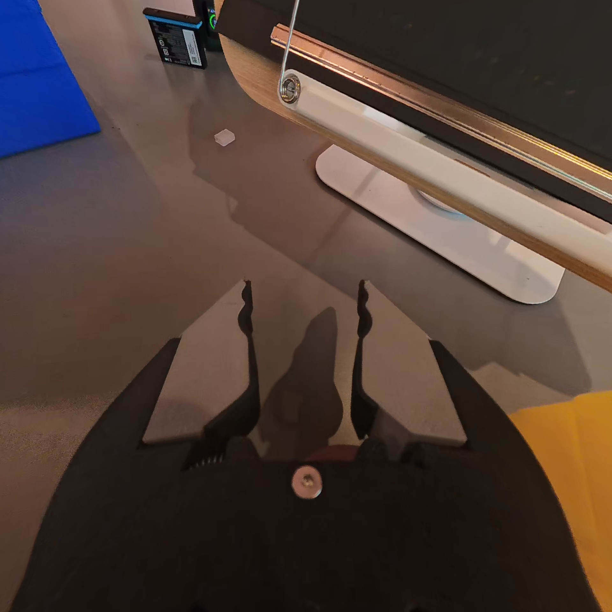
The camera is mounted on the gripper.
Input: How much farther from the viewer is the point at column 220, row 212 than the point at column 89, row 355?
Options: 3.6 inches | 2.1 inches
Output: 2.1 inches
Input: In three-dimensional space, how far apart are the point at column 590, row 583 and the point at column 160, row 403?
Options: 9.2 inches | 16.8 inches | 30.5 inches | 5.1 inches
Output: 5.1 inches
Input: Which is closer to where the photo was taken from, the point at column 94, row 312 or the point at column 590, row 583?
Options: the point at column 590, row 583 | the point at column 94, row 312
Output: the point at column 590, row 583
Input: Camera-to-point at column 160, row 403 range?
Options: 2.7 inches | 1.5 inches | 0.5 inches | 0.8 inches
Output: 2.7 inches
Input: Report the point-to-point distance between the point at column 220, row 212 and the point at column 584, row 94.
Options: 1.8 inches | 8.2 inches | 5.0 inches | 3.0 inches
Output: 8.2 inches
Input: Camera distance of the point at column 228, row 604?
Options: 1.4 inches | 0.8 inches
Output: 1.4 inches
